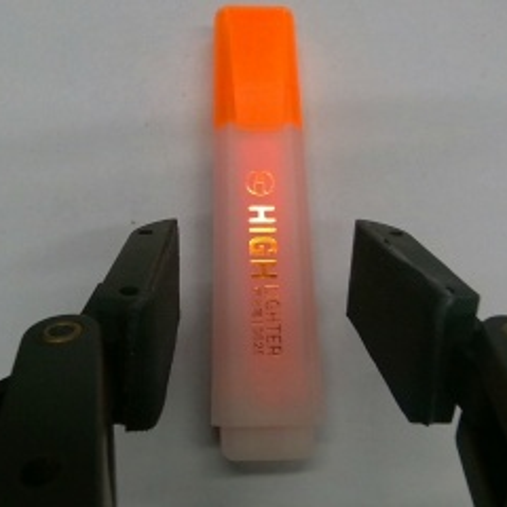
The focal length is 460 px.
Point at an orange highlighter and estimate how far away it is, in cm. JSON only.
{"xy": [267, 372], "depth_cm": 11.2}
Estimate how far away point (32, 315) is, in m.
0.117
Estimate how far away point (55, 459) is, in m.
0.049
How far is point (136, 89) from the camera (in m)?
0.136
